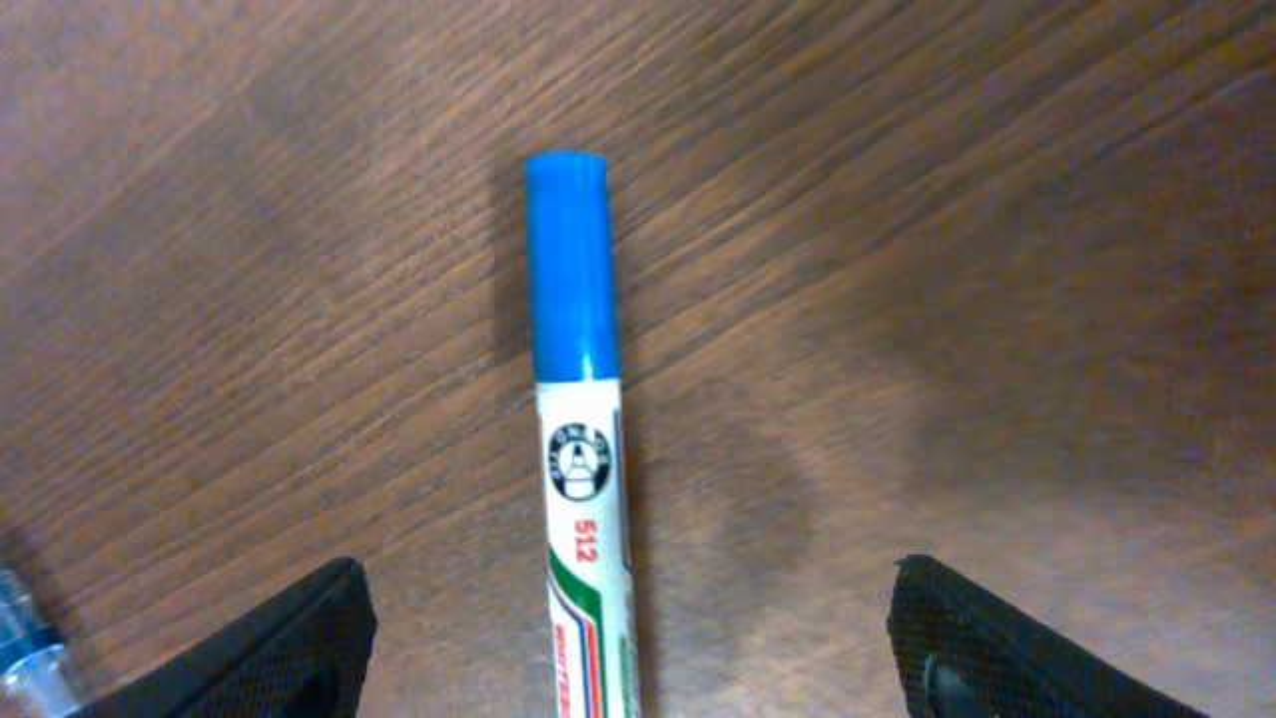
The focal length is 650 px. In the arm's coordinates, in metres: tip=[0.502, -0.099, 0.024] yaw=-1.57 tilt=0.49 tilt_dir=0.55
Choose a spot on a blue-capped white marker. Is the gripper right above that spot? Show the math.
Blue-capped white marker: at (569, 222)
Where the gripper would land: (675, 532)
Gap right in the image ≈ -0.016 m
Gap up in the image ≈ 0.056 m
Image right, in the arm's axes = (cos(yaw), sin(yaw)) = (cos(-1.57), sin(-1.57)) = (0.001, -1.000)
Image up, in the arm's axes = (-sin(yaw), cos(yaw)) = (1.000, 0.001)
Move = gap right × image right + gap up × image up = -0.016 × (0.001, -1.000) + 0.056 × (1.000, 0.001) = (0.056, 0.016) m
Goal = tip + move = (0.502, -0.099) + (0.056, 0.016) = (0.558, -0.083) m
Length of the move = √(0.056² + 0.016²) = 0.058 m
Lined up (within 0.02 m)? 0.058 ≥ 0.02, so no
